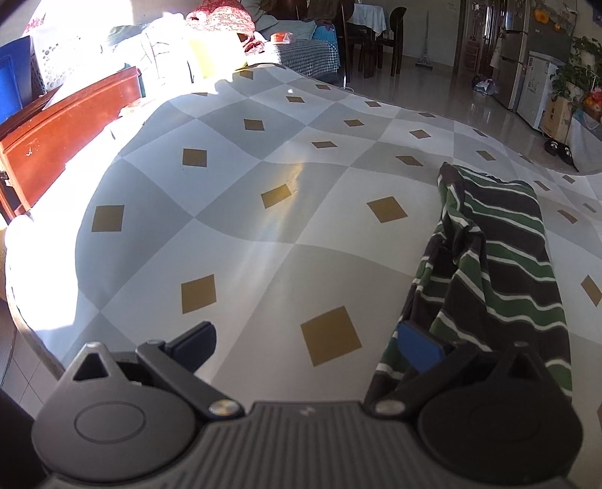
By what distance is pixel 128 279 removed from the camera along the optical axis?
296mm

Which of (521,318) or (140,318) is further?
(140,318)

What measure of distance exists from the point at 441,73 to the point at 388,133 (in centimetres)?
403.1

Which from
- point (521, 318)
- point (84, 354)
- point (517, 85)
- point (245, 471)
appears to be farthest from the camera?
point (517, 85)

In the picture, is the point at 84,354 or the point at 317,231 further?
the point at 317,231

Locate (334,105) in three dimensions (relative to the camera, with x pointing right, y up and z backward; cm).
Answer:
(7.7, 43.5, -70.3)

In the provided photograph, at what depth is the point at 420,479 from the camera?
0.037m

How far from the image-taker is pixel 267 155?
51.4cm

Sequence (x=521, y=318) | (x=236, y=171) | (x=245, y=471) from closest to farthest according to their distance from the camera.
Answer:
(x=245, y=471)
(x=521, y=318)
(x=236, y=171)

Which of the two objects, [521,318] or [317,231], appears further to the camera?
[317,231]

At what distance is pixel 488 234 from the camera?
0.291m

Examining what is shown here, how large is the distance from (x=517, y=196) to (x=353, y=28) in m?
2.396

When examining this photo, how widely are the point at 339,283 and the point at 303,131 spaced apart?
1.492 feet

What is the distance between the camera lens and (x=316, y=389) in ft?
0.661

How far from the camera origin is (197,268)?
1.109ft

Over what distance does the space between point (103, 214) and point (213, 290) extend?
19.8 cm

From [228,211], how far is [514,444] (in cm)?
41.6

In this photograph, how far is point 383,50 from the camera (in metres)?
2.496

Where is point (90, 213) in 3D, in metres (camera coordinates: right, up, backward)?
(-0.301, 0.065, -0.302)

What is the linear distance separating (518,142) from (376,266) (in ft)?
7.197

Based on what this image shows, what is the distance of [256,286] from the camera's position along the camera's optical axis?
298 mm

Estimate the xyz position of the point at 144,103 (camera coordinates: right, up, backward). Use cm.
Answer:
(-38.5, 37.2, -50.8)

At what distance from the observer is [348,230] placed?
1.060ft
